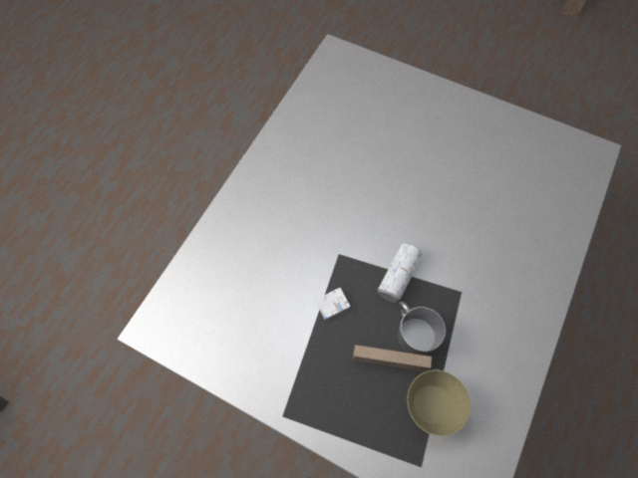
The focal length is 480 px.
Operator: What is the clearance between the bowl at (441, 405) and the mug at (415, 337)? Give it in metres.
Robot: 0.038 m
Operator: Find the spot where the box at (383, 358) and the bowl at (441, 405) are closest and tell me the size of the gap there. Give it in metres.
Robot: 0.008 m
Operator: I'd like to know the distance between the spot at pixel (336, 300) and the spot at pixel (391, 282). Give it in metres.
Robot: 0.130 m
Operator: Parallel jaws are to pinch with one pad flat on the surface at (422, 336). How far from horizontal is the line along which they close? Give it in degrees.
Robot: 90°
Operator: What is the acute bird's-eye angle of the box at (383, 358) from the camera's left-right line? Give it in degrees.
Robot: 9°
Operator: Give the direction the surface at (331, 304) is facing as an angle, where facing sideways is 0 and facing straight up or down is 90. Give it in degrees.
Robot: 90°
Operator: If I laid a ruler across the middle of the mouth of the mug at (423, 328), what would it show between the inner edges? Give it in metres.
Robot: 0.090 m
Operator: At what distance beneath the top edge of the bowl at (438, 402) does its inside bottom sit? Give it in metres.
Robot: 0.058 m
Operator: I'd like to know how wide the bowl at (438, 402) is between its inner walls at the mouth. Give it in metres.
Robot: 0.122 m
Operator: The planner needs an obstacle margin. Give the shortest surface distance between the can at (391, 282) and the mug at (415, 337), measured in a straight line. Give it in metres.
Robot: 0.009 m
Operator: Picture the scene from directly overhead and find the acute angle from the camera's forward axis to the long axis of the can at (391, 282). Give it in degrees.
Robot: 30°
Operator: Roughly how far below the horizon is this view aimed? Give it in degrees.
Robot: 67°
